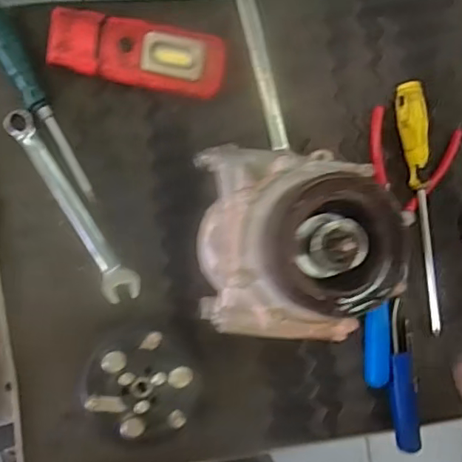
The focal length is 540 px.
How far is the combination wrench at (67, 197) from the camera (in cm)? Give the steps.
Edges: (16, 110), (129, 298)
True size parallel to the image plane ≈ 20.7 cm
Size in the image = √((129 − 16)² + (298 − 110)²) = 219 px
Distance = focal length × true size ÷ size in the image = 540 × 20.7 ÷ 219 = 51.0 cm
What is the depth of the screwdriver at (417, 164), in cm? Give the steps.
Edges: (412, 80), (431, 333)
True size parallel to the image plane ≈ 25.8 cm
Size in the image = √((431 − 412)² + (333 − 80)²) = 254 px
Distance = focal length × true size ÷ size in the image = 540 × 25.8 ÷ 254 = 54.9 cm
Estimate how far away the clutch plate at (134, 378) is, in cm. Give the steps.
Edges: (82, 385), (200, 385)
True size parallel to the image plane ≈ 11.0 cm
Size in the image = 200 − 82 = 118 px
Distance = focal length × true size ÷ size in the image = 540 × 11.0 ÷ 118 = 50.3 cm
